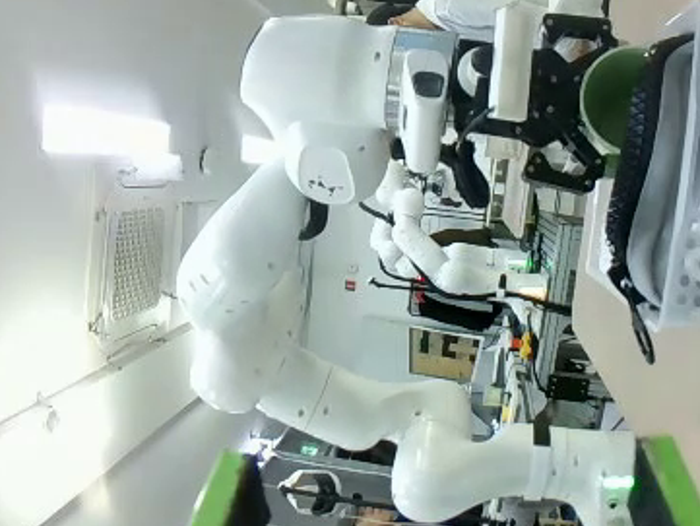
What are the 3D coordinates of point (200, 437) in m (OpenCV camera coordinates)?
(-0.930, 1.074, 4.177)

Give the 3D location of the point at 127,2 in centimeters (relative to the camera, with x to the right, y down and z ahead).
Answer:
(-100.6, -113.6, 285.7)

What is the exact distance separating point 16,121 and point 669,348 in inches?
91.94

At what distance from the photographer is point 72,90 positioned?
8.513ft

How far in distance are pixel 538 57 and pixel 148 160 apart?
3.02 m

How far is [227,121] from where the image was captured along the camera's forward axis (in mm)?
4190

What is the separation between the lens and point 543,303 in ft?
7.71

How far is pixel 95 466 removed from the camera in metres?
3.00

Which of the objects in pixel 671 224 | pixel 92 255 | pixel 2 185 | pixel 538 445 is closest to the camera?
pixel 671 224

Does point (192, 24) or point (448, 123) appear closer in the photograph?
point (448, 123)

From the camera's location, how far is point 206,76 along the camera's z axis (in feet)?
12.53

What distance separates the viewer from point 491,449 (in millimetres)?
934

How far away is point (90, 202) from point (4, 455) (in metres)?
1.10

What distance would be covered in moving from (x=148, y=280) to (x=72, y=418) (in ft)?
2.85

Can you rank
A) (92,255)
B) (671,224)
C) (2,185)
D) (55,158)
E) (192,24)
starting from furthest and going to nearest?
(192,24), (92,255), (55,158), (2,185), (671,224)

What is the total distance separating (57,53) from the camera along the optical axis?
2.45m

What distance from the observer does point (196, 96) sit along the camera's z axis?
146.29 inches

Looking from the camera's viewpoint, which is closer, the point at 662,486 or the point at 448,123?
the point at 662,486

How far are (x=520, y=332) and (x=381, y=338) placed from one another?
2909 mm

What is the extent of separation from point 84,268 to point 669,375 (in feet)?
8.73

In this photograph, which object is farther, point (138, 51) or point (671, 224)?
point (138, 51)

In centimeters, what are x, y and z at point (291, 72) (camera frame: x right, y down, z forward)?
(-4.7, -14.8, 53.4)

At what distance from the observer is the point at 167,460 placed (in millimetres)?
3754
